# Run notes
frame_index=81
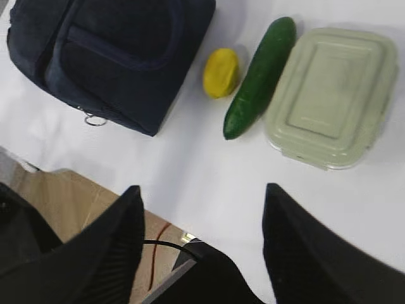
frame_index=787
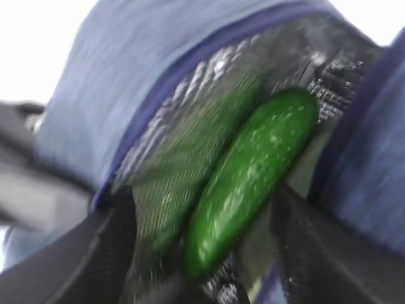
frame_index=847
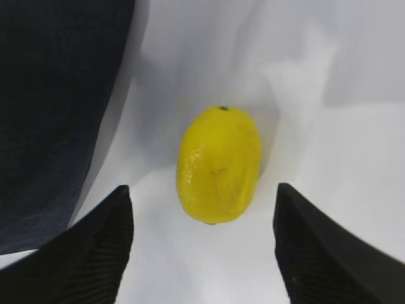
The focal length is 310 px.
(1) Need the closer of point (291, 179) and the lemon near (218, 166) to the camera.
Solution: the lemon near (218, 166)
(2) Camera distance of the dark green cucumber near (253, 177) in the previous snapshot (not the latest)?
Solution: 11.1 centimeters
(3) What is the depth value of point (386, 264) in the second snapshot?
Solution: 6.9 centimeters
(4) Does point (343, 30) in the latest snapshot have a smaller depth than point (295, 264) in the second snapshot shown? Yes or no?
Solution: no
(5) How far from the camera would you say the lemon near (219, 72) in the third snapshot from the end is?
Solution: 39.9 centimeters
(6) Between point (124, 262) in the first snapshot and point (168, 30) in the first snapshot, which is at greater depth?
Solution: point (168, 30) in the first snapshot
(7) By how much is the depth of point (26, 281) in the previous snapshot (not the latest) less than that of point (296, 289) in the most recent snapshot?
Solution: 3.5 centimeters
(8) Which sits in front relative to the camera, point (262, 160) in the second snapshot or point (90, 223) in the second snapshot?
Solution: point (90, 223) in the second snapshot
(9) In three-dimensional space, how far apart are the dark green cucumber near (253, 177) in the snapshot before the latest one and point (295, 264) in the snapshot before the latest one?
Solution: 3.2 centimeters
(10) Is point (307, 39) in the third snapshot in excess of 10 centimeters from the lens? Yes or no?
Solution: yes
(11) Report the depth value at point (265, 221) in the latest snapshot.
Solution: 20.5 centimeters
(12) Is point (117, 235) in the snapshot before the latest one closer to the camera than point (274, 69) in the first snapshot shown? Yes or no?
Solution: yes
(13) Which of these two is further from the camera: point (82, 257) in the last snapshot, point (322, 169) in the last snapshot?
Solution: point (322, 169) in the last snapshot
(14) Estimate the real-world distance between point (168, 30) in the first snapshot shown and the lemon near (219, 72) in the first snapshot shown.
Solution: 8.4 centimeters
